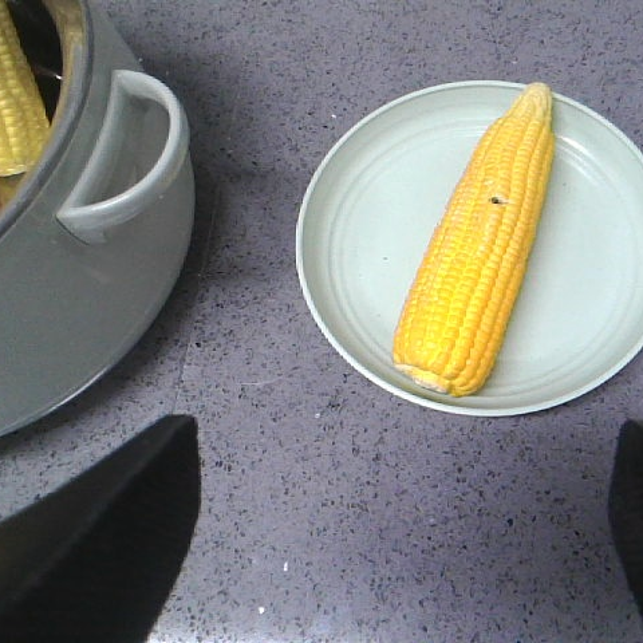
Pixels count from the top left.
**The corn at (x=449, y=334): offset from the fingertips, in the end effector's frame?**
0.7 inches to the right, 2.1 inches down, 7.0 inches forward

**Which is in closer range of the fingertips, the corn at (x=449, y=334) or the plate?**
The corn

